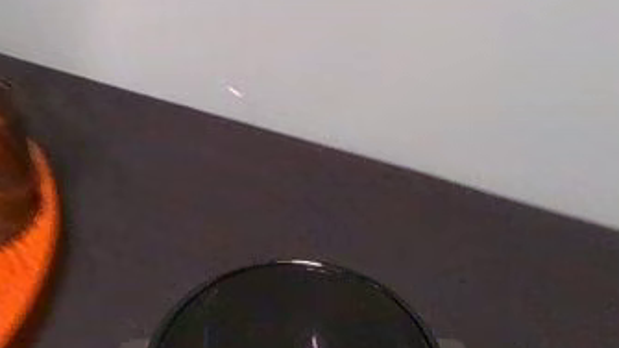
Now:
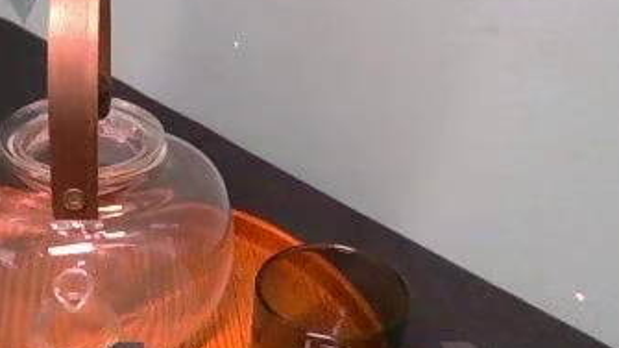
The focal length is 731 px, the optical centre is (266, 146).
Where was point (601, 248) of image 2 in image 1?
[238, 42]
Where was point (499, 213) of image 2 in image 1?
[155, 33]
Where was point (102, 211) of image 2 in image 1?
out of view
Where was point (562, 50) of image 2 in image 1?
out of view
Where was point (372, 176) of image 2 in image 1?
[45, 27]
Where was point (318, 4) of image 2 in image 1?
out of view
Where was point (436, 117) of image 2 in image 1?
out of view
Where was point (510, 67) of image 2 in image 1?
out of view
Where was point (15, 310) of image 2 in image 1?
out of view
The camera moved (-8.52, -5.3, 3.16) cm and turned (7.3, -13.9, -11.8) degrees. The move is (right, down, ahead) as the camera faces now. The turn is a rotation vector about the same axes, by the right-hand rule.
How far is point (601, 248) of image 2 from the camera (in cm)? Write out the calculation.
Same point in image 1: (238, 42)
Lens distortion: small
Corrected for the turn = (238, 42) rotated by (-7.3, 13.9, 11.8) degrees = (429, 149)
Disparity in x = 429 - 601 = -172 px
Pixels from centre = 429 - 266 = 163 px
Depth = (focal length × move right - pixels from centre × move ahead) / disparity = (731 × (-8.52) - 163 × 3.16) / (-172) = (-6228.12 - 515.08) / (-172) = -6743.2 / (-172) = 39.2 cm
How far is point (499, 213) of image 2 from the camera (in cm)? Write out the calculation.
Same point in image 1: (155, 33)
Lens distortion: small
Corrected for the turn = (155, 33) rotated by (-7.3, 13.9, 11.8) degrees = (348, 125)
Disparity in x = 348 - 499 = -151 px
Pixels from centre = 348 - 266 = 82 px
Depth = (focal length × move right - pixels from centre × move ahead) / disparity = (731 × (-8.52) - 82 × 3.16) / (-151) = (-6228.12 - 259.12) / (-151) = -6487.24 / (-151) = 43.0 cm
